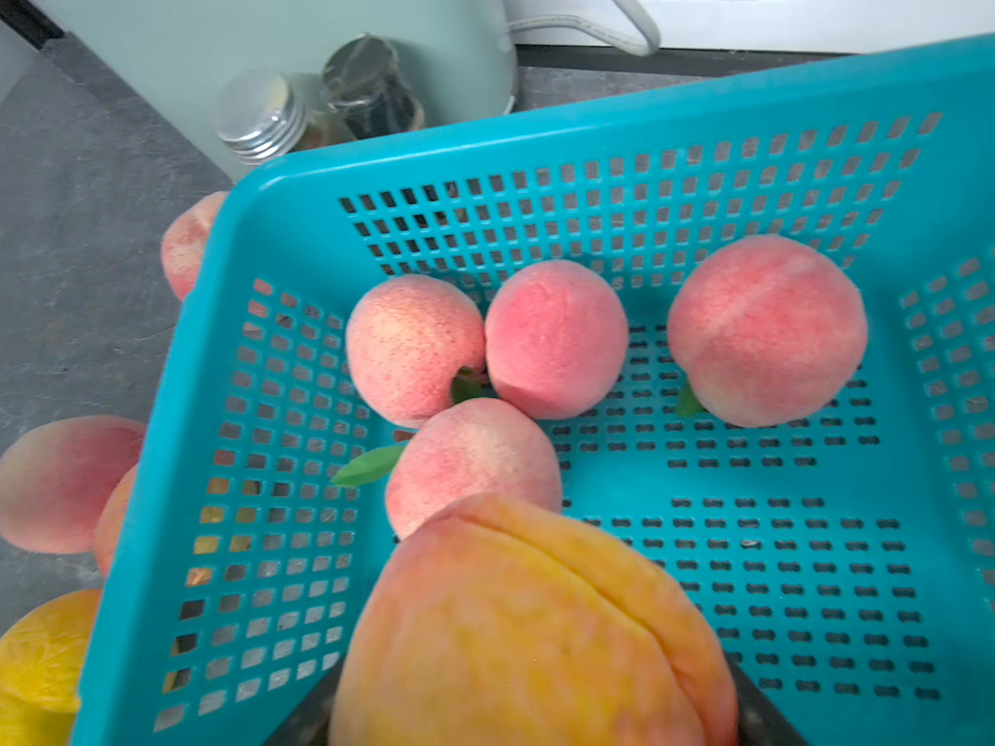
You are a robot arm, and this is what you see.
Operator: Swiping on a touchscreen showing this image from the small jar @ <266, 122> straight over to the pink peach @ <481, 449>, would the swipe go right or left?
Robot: Right
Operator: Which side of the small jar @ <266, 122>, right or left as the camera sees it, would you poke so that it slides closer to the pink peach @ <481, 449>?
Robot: Left
